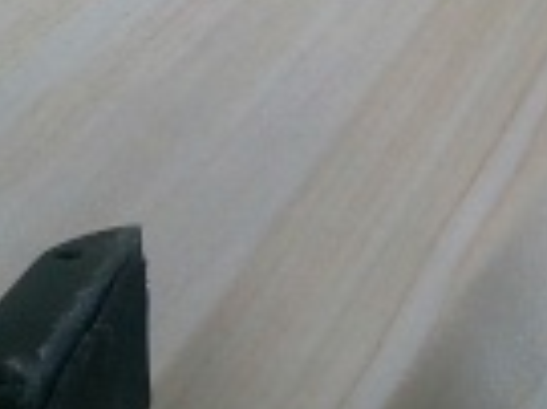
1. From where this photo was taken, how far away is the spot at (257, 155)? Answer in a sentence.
It's 13.7 centimeters away.
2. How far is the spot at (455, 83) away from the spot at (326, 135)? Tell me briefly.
2.5 centimeters
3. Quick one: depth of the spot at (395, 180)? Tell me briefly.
Around 13.8 centimeters.
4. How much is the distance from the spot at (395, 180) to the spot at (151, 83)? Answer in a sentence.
My estimate is 4.1 centimeters.
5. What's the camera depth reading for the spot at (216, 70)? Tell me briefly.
About 14.2 centimeters.
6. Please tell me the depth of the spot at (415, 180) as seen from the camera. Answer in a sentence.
That's 13.9 centimeters.
